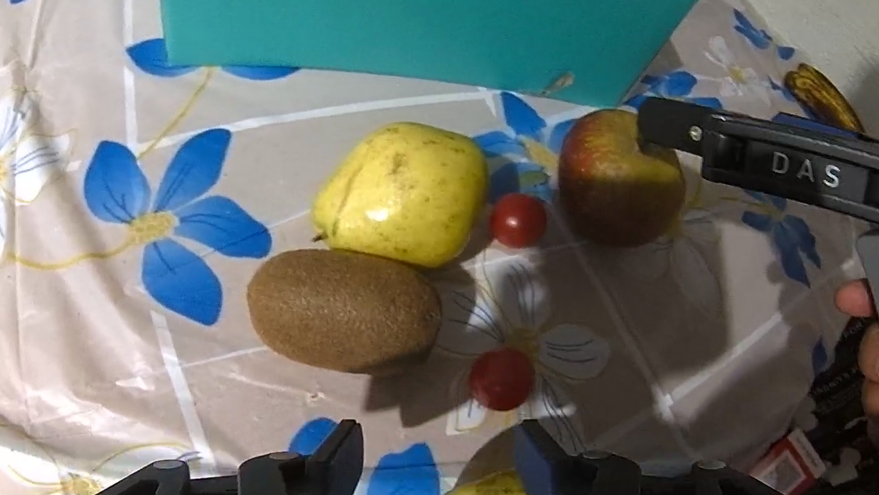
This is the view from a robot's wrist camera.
Query: Please compute the straight-line distance between the flowered tablecloth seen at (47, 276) and the yellow quince-like fruit seen at (404, 195). [mm] No need to be exact. Spell it out.
Result: one hundred sixty millimetres
Query: How far back from the lens is the flowered tablecloth, in mm? No need to be exact. Spell it out.
Result: one hundred eighty-five millimetres
Query: Compared to 20 millimetres, is the kiwi wider?
Result: yes
Query: What's the end-to-end length of the kiwi, in mm? No need to be exact. Spell it out.
Result: seventy millimetres
